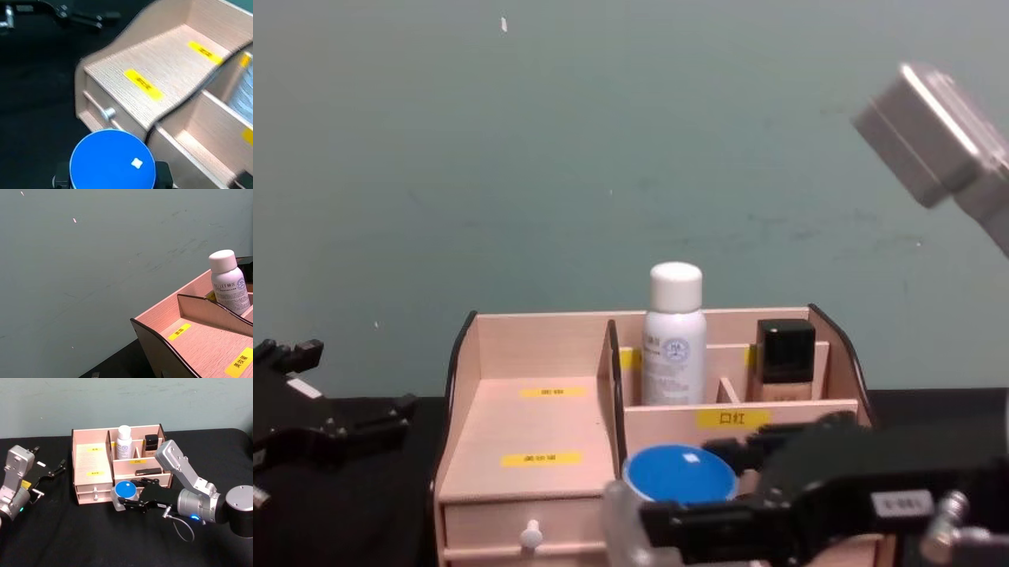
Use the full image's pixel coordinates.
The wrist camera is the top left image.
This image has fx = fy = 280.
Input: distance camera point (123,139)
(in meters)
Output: Around 0.168 m.
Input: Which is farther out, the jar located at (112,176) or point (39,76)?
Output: Point (39,76) is more distant.
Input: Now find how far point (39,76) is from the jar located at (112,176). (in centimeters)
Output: Roughly 28.7 cm in a straight line.
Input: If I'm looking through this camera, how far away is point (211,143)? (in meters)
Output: Approximately 0.288 m.
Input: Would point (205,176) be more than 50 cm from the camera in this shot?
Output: no
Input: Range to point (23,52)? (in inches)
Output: Approximately 17.3 in.
